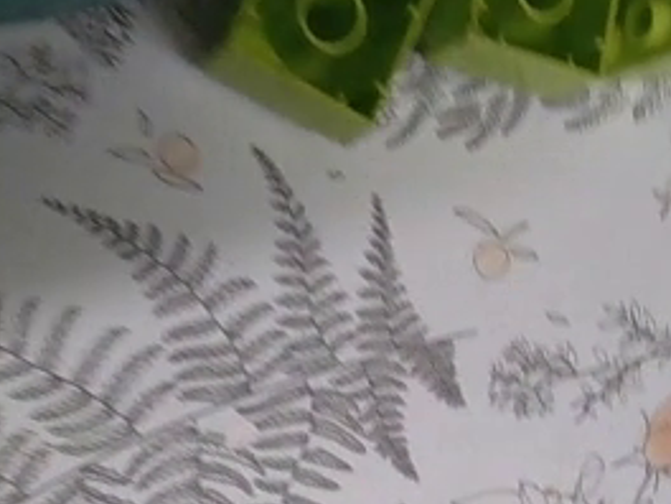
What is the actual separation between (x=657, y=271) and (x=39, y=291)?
0.142 m

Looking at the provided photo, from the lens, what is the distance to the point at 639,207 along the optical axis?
239 millimetres

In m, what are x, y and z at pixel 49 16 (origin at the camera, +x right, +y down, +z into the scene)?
(-0.054, -0.044, 0.190)

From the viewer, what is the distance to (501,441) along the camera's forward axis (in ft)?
0.732

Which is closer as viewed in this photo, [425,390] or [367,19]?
[367,19]

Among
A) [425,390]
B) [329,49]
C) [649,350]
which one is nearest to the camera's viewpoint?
[329,49]

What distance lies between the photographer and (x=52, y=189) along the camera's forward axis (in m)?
0.189

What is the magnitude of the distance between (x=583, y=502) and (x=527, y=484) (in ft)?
0.052

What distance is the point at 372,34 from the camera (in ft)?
0.635

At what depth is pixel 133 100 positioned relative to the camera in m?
0.196

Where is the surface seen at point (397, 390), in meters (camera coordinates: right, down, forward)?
(0.013, 0.030, 0.214)

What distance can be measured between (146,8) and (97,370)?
71mm

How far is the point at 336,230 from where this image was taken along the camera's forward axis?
8.29 inches

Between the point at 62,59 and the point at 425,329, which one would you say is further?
the point at 425,329

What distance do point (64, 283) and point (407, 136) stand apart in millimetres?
79

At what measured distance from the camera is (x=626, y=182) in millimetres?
238

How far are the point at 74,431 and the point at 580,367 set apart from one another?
0.116 metres

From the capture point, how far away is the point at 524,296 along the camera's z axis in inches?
8.92

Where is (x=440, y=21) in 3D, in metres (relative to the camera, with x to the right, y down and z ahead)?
(0.020, -0.044, 0.203)

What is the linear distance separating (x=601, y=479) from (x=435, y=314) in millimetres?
58

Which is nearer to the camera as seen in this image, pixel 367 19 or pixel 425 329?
pixel 367 19

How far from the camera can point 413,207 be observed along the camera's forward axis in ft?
0.713

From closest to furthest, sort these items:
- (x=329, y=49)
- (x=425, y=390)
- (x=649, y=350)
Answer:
1. (x=329, y=49)
2. (x=425, y=390)
3. (x=649, y=350)
